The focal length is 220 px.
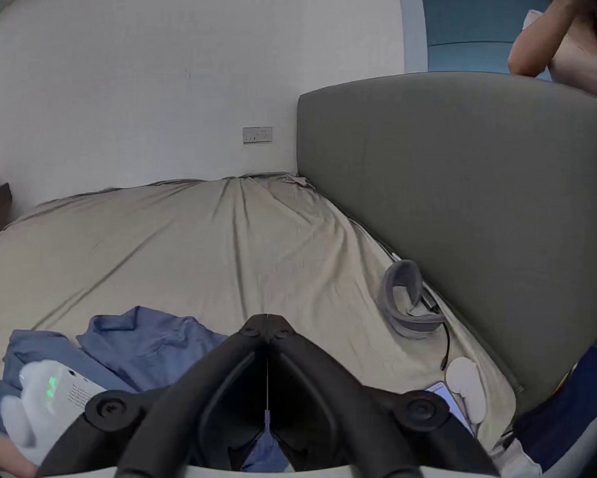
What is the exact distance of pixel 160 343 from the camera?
1.077 ft

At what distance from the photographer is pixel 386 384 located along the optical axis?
1.003ft

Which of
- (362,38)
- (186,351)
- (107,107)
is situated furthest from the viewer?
(107,107)

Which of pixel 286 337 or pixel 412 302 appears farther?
pixel 412 302

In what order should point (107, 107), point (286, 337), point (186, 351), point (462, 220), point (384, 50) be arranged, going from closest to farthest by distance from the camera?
point (286, 337) → point (186, 351) → point (462, 220) → point (384, 50) → point (107, 107)

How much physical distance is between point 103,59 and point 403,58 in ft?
4.93

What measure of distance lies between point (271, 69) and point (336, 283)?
1222 mm

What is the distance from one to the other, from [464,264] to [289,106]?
1.23 m

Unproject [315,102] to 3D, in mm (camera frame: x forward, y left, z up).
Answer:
(943, -99, 645)

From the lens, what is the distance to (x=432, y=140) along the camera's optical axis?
41.9 centimetres

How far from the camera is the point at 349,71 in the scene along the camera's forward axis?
2.450ft

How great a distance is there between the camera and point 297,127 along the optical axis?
127.3 centimetres

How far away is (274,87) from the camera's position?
3.644 feet

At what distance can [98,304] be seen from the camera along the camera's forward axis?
363 mm

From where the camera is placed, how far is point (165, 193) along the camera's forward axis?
100.8cm

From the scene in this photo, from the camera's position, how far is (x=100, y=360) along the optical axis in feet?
0.84

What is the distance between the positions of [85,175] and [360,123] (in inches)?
61.71

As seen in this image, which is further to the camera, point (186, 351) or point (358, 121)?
point (358, 121)

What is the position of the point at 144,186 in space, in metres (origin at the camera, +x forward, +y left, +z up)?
(1.105, 0.920, 0.307)

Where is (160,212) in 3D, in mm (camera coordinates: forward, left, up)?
(799, 563, 103)

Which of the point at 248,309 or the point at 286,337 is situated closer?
the point at 286,337

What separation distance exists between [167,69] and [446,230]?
1.44 metres

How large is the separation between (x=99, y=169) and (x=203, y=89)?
0.82 m
